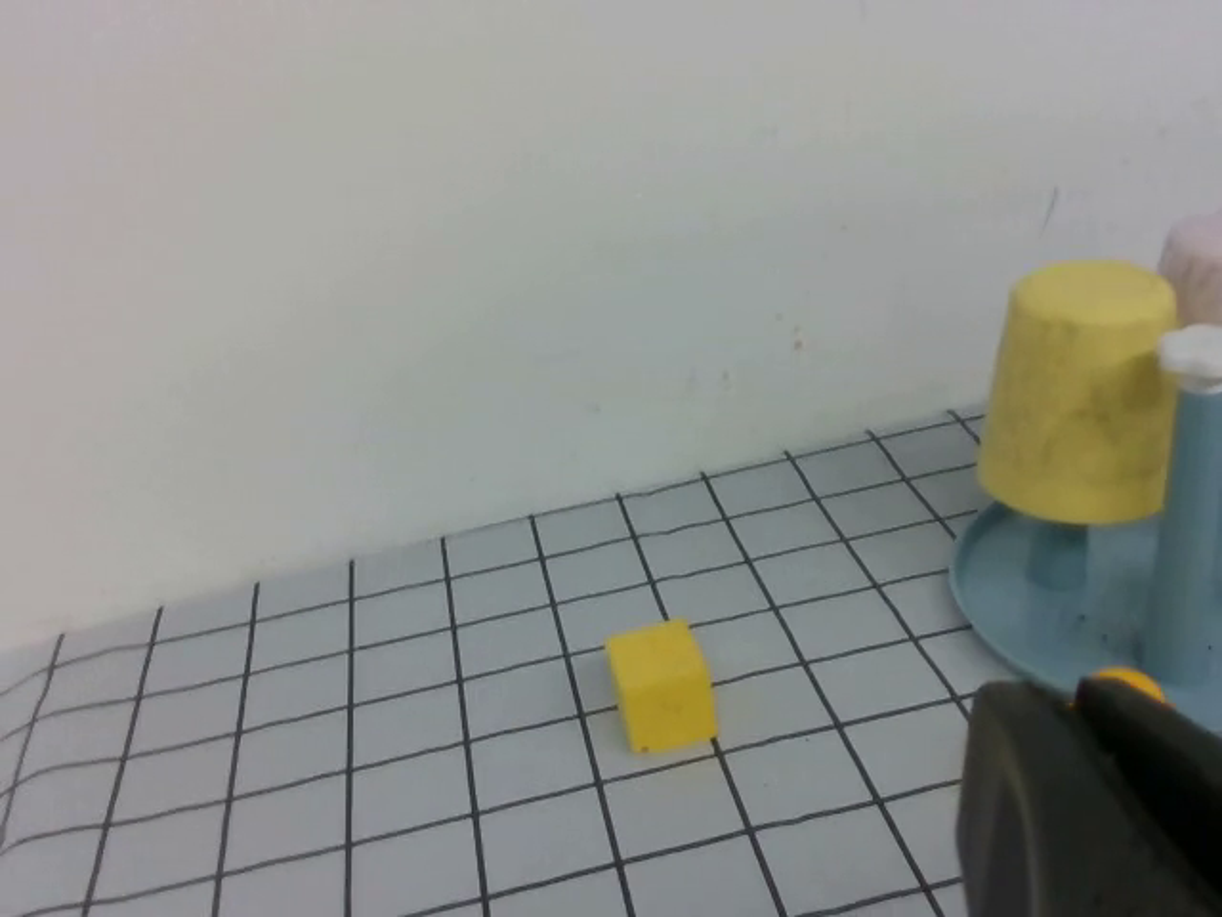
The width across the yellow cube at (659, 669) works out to 1.4 inches.
